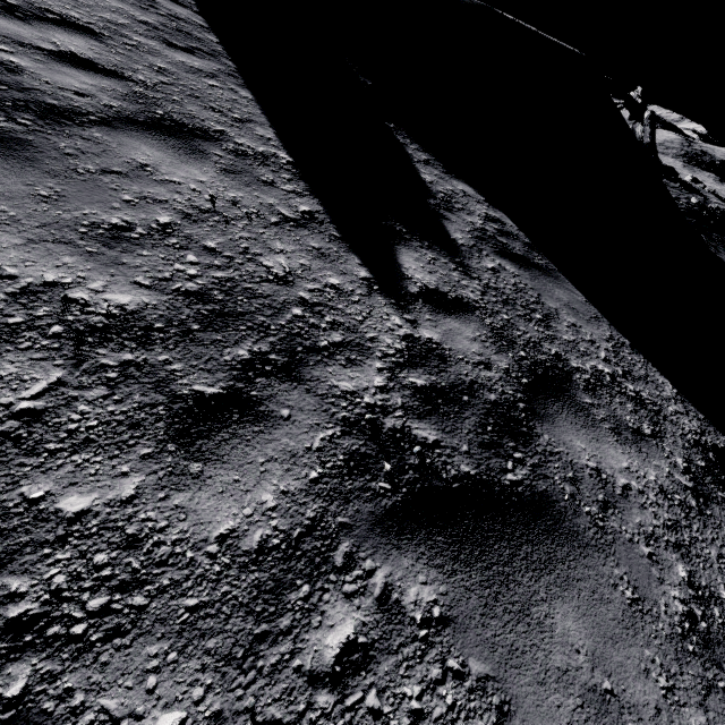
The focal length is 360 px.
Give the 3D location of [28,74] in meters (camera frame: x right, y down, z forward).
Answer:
(-2.76, -2.38, 2.99)

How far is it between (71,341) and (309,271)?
1.58 m

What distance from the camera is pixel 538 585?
1834 millimetres

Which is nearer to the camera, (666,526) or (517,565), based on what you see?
(517,565)

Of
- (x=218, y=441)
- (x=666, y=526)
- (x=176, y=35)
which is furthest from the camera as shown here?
(x=176, y=35)

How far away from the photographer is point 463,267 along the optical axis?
4031mm

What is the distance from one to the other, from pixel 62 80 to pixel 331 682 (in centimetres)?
473

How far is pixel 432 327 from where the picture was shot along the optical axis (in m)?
2.97

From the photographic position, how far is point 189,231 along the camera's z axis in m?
2.52

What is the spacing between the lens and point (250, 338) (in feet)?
6.94

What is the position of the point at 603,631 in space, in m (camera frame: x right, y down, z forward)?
(1.21, 1.35, 1.82)

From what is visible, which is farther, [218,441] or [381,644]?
[218,441]

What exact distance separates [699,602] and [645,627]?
64cm

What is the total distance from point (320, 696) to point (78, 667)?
2.40 feet

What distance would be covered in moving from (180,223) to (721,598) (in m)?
4.36

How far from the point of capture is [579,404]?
3.18 m

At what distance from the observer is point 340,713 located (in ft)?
3.95

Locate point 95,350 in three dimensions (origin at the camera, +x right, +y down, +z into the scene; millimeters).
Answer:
(-1233, -55, 1675)

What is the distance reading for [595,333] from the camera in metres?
4.45

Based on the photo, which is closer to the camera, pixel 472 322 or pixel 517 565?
pixel 517 565

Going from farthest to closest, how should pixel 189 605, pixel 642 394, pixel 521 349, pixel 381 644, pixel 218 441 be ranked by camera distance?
pixel 642 394
pixel 521 349
pixel 218 441
pixel 381 644
pixel 189 605

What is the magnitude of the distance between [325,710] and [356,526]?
61 cm

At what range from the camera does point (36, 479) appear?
127 centimetres
